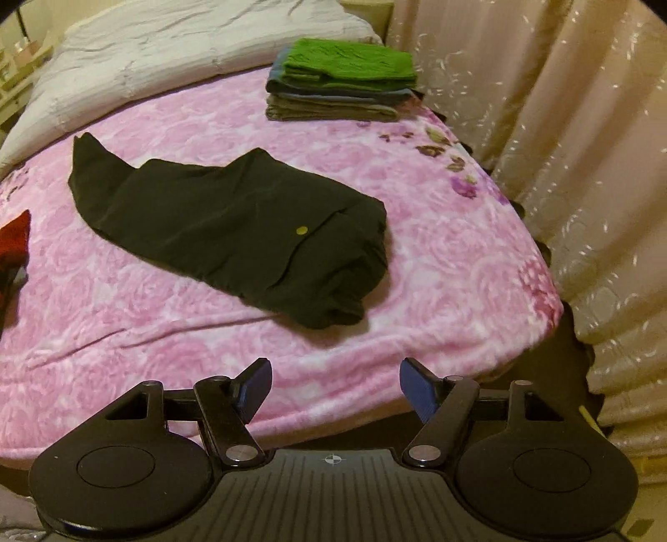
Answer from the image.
What's nearer the camera in this picture, the surface at <551, 180> or the surface at <416, 140>? Tell me briefly.
Should be the surface at <416, 140>.
Depth estimate for the surface at <469, 391>, please. Tell me briefly.
Estimated at 0.09 m.
which is nearer, the surface at <166, 166> or the surface at <69, 335>
Tell me briefly.
Pretty sure it's the surface at <69, 335>.
Check whether the distance from the camera to the surface at <202, 254> is below 0.2 m. (Y/N)
N.
